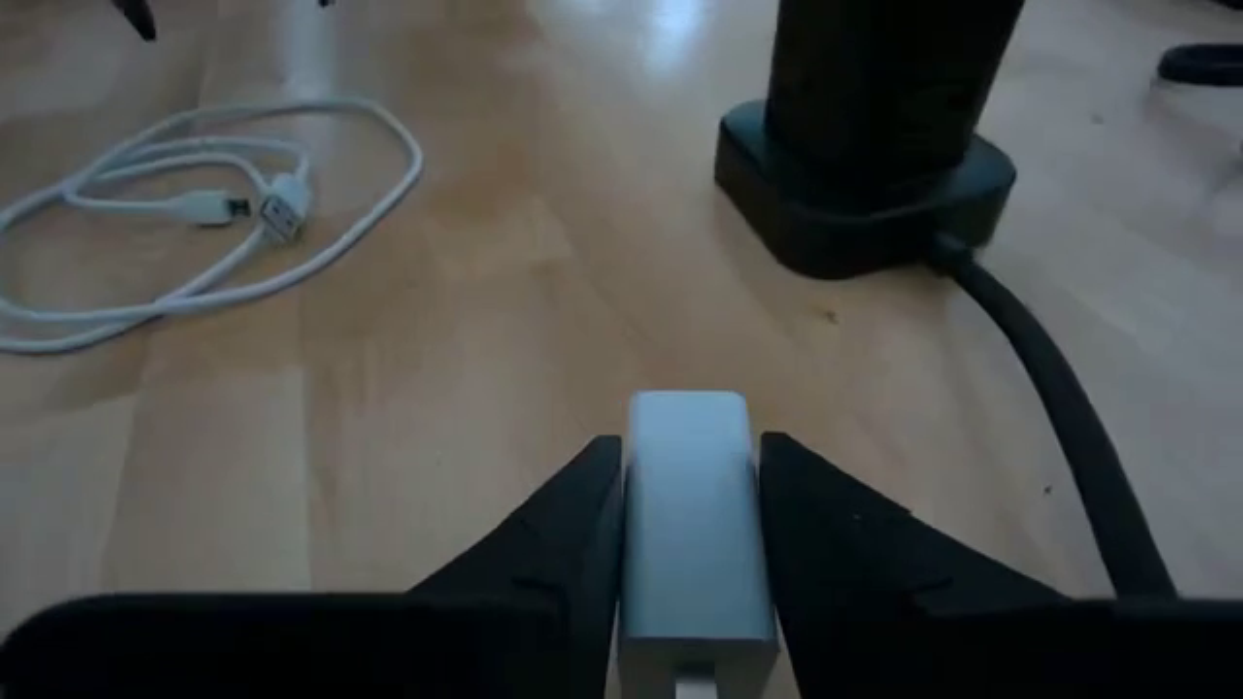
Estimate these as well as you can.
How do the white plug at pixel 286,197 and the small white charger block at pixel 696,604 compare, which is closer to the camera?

the small white charger block

